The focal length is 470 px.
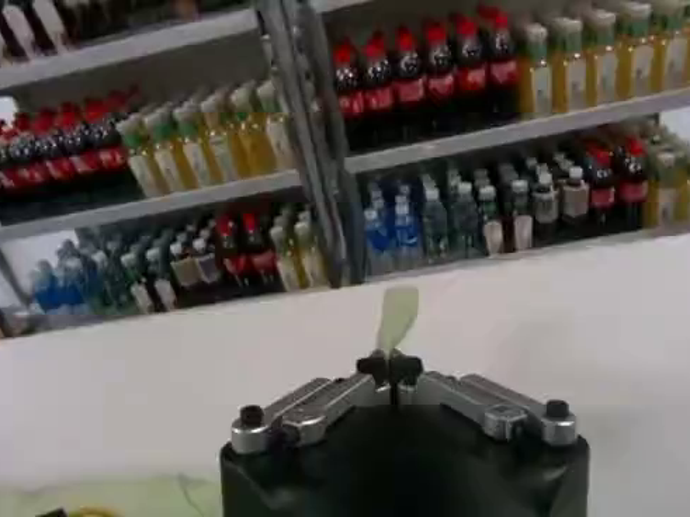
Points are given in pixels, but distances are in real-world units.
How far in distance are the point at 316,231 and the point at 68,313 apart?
2.623 ft

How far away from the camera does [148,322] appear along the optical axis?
503 millimetres

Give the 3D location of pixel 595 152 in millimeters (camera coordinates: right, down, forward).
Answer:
(620, -263, 1111)

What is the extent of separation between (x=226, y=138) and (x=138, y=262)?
44.9 cm

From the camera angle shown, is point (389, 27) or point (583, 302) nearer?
point (583, 302)

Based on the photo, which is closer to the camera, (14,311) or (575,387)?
(575,387)

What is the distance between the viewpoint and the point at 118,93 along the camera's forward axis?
136.5 centimetres

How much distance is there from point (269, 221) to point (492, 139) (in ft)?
2.041

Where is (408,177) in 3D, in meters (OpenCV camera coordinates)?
(0.184, -0.232, 1.337)

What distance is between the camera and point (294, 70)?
38.41 inches

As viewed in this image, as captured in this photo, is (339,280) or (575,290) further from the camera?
(339,280)

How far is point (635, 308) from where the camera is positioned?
13.54 inches

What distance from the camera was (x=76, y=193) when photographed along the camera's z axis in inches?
50.05

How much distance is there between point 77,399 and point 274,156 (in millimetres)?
846

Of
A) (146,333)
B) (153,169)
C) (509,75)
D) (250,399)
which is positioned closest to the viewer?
(250,399)

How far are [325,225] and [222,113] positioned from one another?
0.369m

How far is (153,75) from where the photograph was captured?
1.367 meters

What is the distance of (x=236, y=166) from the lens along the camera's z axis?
118.5cm

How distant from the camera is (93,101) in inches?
52.94

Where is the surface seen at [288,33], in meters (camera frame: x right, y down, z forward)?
(-0.112, -0.454, 0.953)

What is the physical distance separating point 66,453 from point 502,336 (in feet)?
1.114

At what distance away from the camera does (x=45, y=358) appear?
48.5 centimetres

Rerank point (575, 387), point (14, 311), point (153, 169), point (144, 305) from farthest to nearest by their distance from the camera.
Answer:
1. point (14, 311)
2. point (144, 305)
3. point (153, 169)
4. point (575, 387)
